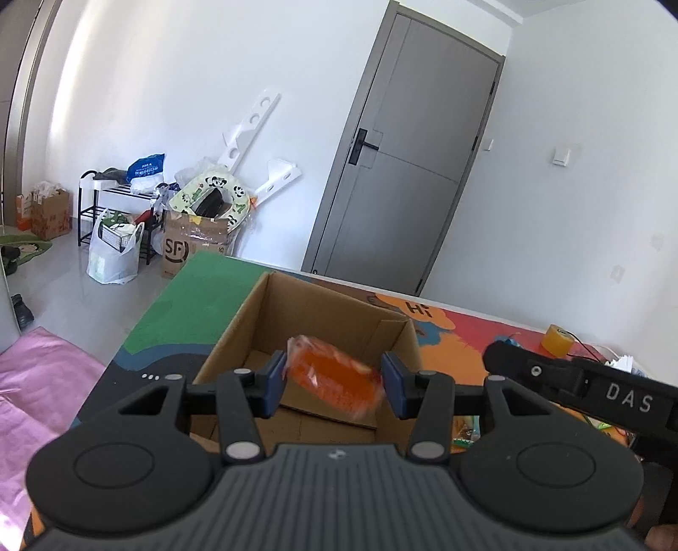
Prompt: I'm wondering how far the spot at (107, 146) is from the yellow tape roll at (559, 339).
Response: That's roughly 246.2 cm.

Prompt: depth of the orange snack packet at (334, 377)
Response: That's 13.2 cm.

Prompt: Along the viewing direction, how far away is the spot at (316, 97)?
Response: The depth is 160.1 cm.

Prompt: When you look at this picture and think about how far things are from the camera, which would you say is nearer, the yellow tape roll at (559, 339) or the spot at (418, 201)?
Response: The nearer one is the yellow tape roll at (559, 339).

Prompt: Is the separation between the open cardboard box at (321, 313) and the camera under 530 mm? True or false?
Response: true

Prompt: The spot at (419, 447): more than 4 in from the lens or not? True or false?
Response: false

